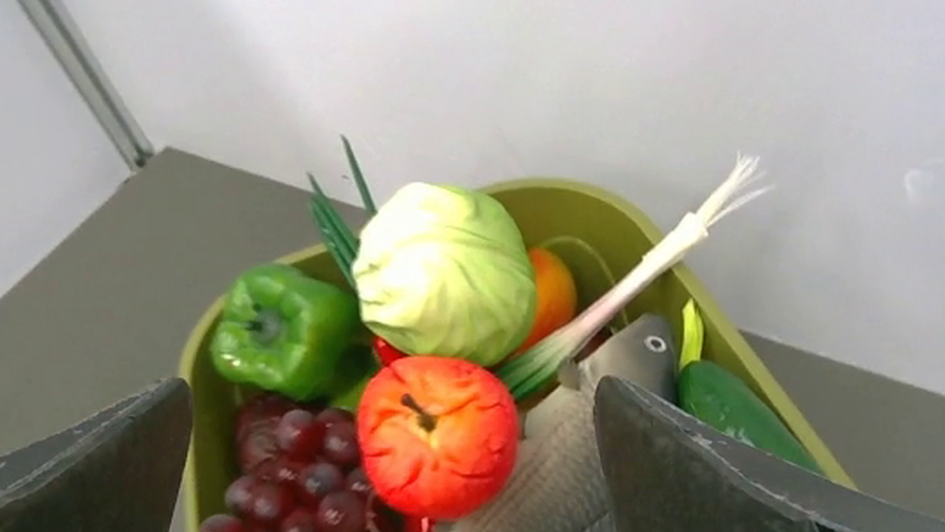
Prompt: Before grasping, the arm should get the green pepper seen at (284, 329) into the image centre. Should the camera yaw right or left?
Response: left

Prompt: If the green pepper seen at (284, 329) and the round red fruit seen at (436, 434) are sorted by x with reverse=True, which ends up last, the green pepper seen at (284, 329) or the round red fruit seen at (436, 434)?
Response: the green pepper

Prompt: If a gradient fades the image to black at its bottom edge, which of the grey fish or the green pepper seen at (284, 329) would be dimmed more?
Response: the grey fish

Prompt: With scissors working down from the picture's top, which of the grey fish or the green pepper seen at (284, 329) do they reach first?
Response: the green pepper

